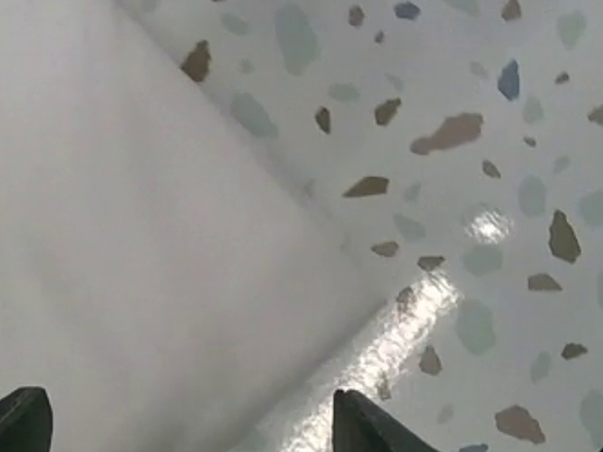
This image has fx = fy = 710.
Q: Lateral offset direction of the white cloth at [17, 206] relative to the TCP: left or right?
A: In the photo, the white cloth at [17, 206] is found to the left of the gripper.
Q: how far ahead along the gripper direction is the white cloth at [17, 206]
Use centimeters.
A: The forward offset of the white cloth at [17, 206] from the gripper's fingertips along the tool axis is 10.8 centimeters.
